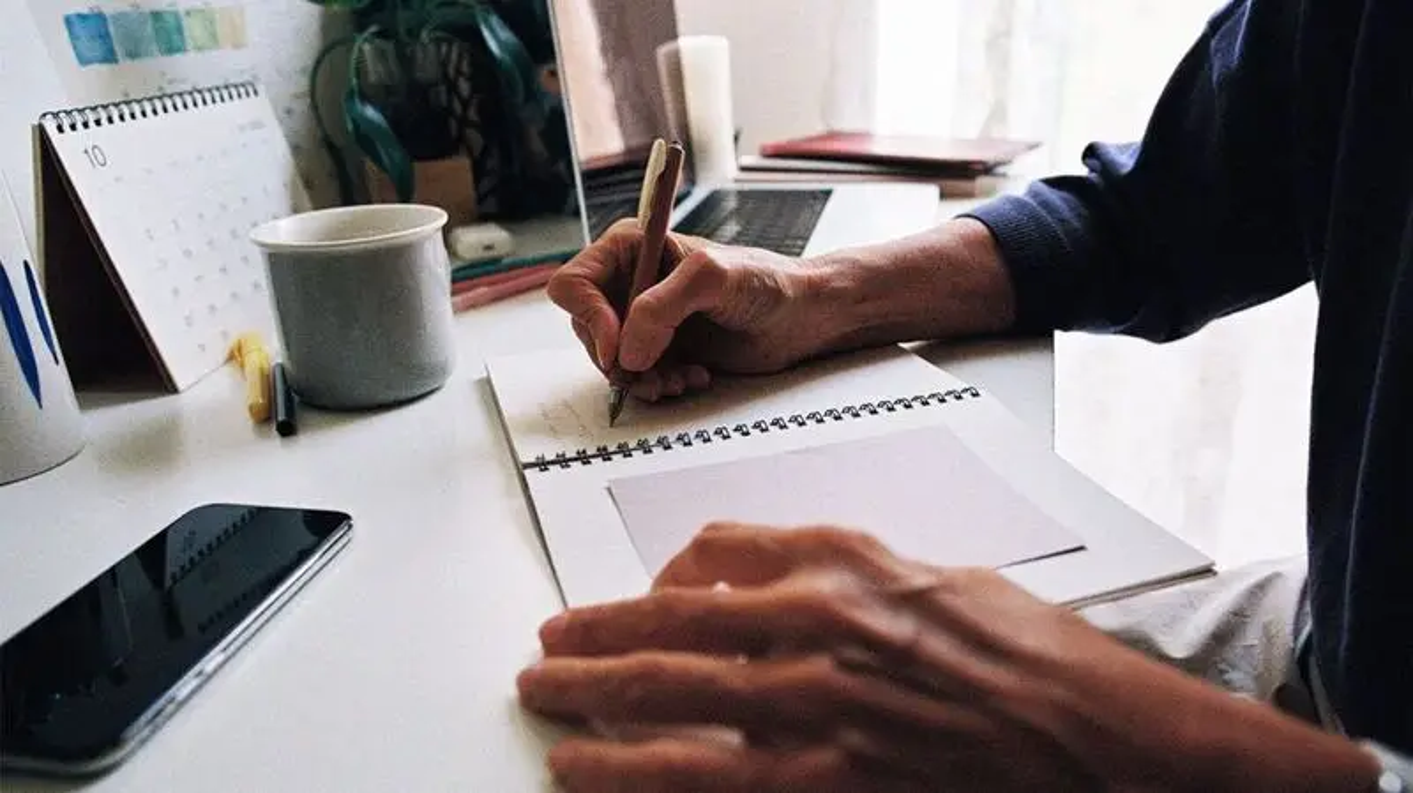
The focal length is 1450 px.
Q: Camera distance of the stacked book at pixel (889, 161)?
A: 1080 millimeters
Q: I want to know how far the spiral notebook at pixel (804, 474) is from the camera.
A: 552 millimeters
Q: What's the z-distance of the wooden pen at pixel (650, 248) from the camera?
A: 657 millimeters
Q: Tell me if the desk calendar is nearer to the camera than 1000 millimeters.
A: Yes
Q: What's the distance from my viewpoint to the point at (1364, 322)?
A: 563 millimeters
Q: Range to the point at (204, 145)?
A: 720 millimeters
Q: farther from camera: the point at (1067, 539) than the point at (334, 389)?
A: No
